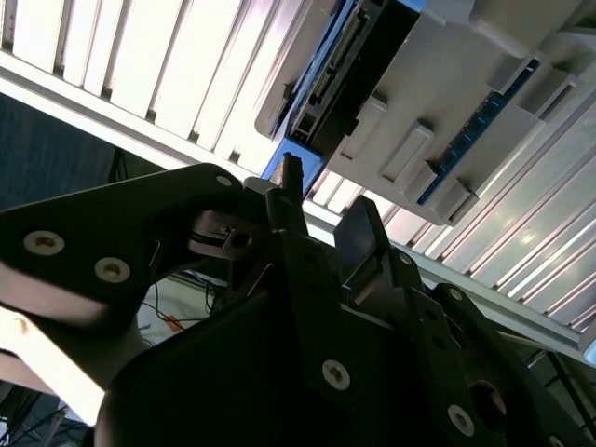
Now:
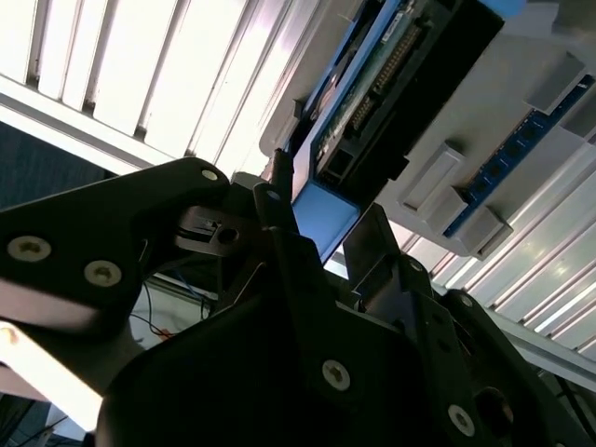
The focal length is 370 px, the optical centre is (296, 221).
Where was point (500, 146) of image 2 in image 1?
[465, 124]
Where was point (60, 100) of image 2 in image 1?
[81, 86]
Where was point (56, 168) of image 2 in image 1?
[66, 159]
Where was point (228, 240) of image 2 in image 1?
moved
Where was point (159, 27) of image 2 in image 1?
[167, 22]
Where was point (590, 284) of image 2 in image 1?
[557, 250]
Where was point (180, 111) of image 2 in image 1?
[185, 95]
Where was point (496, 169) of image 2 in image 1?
[461, 143]
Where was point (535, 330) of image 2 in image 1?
[508, 295]
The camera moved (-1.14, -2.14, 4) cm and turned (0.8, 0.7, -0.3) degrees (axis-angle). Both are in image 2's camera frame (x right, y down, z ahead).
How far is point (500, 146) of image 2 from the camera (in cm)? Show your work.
Same point in image 1: (465, 124)
Lens distortion: small
With the camera's turn undone = (465, 124) rotated by (-0.8, -0.7, 0.3) degrees = (459, 131)
Shift in x = 459 - 500 = -41 px
Pixels from centre = 459 - 296 = 163 px
Depth = (focal length × move right - pixels from centre × move ahead) / shift = (370 × (-1.14) - 163 × 4) / (-41) = (-421.8 - 652) / (-41) = -1073.8 / (-41) = 26.2 cm
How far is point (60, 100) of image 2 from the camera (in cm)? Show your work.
Same point in image 1: (81, 86)
Lens distortion: small
With the camera's turn undone = (81, 86) rotated by (-0.8, -0.7, 0.3) degrees = (77, 90)
Shift in x = 77 - 60 = 17 px
Pixels from centre = 77 - 296 = -219 px
Depth = (focal length × move right - pixels from centre × move ahead) / shift = (370 × (-1.14) - (-219) × 4) / 17 = (-421.8 - (-876)) / 17 = 454.2 / 17 = 26.7 cm
